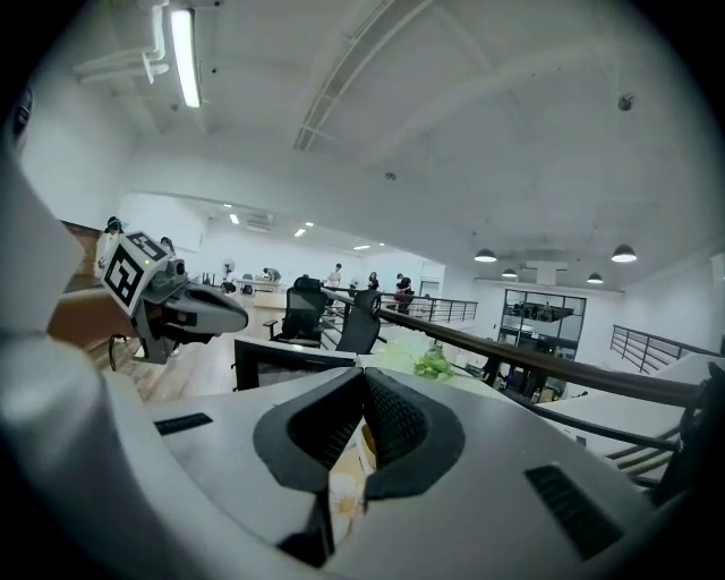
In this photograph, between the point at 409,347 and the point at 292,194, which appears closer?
the point at 409,347

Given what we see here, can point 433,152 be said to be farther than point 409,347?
Yes

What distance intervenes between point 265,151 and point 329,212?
1.557 metres

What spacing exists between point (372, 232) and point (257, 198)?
2295mm

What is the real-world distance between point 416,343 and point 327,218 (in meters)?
3.180

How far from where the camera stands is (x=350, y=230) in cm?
335.7

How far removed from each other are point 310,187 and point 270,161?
2.738 feet

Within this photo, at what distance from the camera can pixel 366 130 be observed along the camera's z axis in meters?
2.043

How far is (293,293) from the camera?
1.961m

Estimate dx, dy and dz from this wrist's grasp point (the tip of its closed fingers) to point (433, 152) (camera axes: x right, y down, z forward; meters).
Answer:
(1.113, -2.239, 2.121)

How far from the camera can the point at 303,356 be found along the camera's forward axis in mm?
417

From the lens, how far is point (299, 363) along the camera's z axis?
41.9 centimetres

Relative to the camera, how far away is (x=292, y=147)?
233.7 cm

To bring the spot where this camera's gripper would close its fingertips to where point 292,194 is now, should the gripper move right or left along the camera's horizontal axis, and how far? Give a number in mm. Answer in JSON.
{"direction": "left", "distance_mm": 1225}

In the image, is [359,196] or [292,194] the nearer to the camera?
[292,194]

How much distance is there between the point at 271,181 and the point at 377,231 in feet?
7.557

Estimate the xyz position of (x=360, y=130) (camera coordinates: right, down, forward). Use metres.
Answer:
(-0.058, -2.376, 2.053)

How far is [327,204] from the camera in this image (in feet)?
9.753

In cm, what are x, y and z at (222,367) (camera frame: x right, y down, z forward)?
(-170.9, 96.2, 160.2)

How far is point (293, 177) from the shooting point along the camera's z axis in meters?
2.527

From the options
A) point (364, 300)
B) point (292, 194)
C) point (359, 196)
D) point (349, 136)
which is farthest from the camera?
point (359, 196)

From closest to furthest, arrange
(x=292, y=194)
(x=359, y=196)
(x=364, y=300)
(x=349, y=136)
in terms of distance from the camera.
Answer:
1. (x=364, y=300)
2. (x=349, y=136)
3. (x=292, y=194)
4. (x=359, y=196)

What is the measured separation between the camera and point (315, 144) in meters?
2.360

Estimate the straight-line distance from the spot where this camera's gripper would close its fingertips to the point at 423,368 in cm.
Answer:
22.4

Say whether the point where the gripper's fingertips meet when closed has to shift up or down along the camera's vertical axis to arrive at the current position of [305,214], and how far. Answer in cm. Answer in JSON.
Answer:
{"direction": "up", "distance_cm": 135.0}

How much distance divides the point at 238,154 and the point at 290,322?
2802 millimetres

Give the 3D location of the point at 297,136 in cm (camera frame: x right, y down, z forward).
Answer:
(-107.2, -241.6, 209.9)
